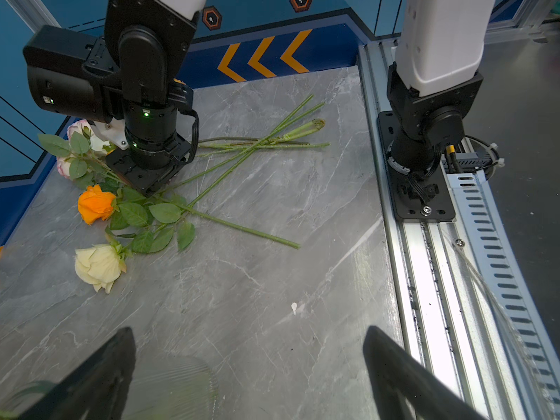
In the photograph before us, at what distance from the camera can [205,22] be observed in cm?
50.9

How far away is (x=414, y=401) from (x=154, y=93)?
243mm

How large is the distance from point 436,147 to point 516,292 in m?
0.17

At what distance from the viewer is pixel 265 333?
0.994 feet

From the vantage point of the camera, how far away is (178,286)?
34.0 cm

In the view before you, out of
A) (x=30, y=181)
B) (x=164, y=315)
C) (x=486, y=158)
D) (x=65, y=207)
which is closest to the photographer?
(x=164, y=315)

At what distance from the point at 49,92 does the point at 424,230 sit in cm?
45.4

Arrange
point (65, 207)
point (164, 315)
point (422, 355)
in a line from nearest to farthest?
point (422, 355) → point (164, 315) → point (65, 207)

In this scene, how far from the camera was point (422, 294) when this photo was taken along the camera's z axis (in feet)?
1.03

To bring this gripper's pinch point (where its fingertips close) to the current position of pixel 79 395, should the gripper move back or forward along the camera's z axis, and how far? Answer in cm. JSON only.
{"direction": "back", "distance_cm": 3.6}

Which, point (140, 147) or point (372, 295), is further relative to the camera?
point (372, 295)

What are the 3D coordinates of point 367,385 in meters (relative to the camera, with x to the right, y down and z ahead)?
(0.092, 0.178, 0.273)

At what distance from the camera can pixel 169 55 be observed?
6.98 inches

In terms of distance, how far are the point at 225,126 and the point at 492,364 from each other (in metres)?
0.51

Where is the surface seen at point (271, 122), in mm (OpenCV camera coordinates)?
(-21, -166, 477)

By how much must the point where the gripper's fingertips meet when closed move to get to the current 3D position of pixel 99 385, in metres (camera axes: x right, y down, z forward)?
(-0.041, 0.001, -0.028)

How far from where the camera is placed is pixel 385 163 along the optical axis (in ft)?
1.31

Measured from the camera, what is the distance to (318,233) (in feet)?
1.18

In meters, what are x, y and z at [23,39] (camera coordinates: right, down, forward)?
(-0.596, -0.372, 0.466)

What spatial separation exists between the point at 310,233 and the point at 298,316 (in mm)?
109

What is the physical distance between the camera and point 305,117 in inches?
18.61

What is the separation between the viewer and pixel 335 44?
551 millimetres

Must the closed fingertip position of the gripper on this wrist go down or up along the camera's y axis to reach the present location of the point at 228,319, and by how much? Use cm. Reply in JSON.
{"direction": "down", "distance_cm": 8.8}

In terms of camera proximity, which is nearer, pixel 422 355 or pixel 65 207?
pixel 422 355

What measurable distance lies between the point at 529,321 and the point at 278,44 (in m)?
0.60

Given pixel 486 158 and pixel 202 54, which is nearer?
pixel 486 158

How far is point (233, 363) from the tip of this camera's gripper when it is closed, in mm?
240
